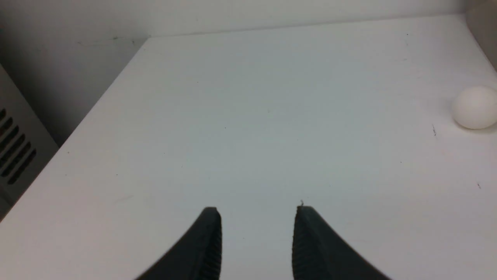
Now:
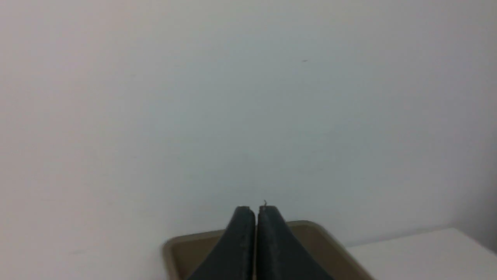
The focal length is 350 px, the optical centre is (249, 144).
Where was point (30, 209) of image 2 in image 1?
out of view
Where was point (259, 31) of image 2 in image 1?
out of view
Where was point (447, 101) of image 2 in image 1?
out of view
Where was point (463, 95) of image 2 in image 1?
out of view
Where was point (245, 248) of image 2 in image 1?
on the gripper
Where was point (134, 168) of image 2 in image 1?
out of view
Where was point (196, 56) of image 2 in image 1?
out of view
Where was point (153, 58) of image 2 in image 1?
out of view
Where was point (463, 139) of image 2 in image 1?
out of view
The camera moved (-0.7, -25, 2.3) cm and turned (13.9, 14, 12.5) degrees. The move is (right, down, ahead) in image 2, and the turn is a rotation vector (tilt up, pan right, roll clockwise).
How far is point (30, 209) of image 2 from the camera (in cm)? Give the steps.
Match in image 1: out of view, so can't triangulate
Depth by eye ≈ 44.8 cm
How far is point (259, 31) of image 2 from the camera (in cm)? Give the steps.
Match in image 1: out of view, so can't triangulate
Depth by eye ≈ 38.5 cm
